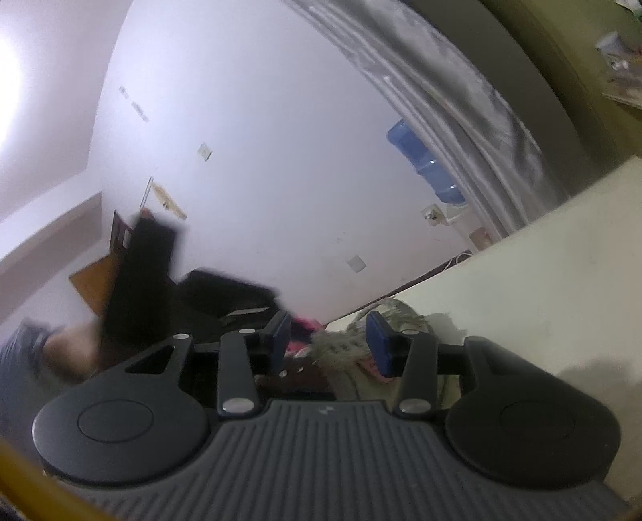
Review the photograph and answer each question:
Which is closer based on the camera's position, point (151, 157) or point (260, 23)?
point (260, 23)

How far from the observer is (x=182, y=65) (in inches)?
54.56

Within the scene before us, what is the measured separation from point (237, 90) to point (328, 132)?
561 mm

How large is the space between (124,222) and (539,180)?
3214 mm

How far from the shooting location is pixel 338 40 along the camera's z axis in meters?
0.831

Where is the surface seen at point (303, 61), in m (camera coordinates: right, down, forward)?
(-0.104, -0.858, 1.166)

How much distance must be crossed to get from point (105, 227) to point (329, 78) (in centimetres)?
306.8

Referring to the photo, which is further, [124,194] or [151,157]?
[124,194]

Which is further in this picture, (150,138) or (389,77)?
(150,138)

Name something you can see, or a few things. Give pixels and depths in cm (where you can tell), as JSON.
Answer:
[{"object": "orange-brown wooden panel", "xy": [94, 281], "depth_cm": 267.9}, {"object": "plain white wall", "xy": [261, 160], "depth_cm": 155.5}, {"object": "blue translucent water jug", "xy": [425, 164]}]

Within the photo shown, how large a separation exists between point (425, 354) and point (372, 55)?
914 mm

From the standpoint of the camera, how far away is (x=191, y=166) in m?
1.770

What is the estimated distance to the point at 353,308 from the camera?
1.892m

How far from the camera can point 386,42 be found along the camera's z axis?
0.560 meters

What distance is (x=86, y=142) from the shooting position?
2.103 meters

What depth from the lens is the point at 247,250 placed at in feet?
6.492

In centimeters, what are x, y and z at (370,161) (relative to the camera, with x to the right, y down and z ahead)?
(20.1, -40.7, 132.1)

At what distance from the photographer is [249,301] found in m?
0.252
